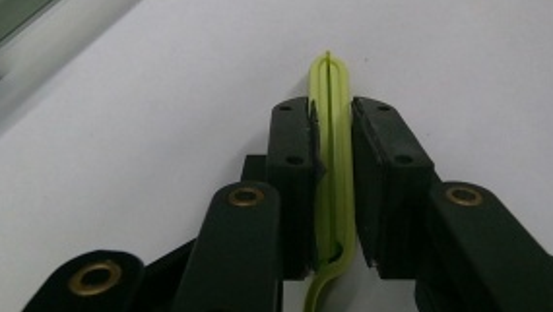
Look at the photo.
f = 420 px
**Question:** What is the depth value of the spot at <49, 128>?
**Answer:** Around 11.7 centimeters

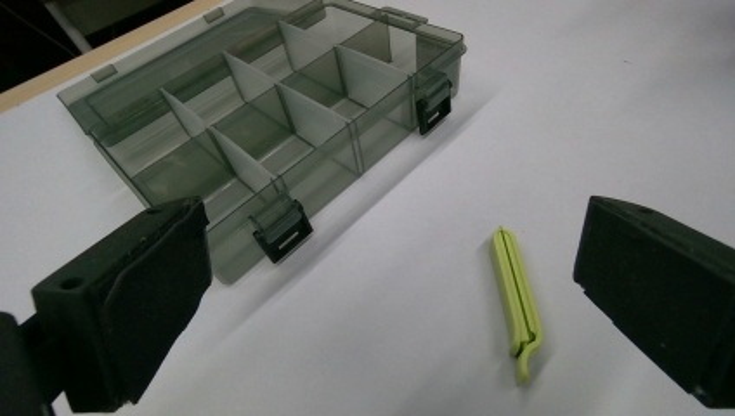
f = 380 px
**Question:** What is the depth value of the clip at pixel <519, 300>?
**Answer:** Around 15.4 centimeters

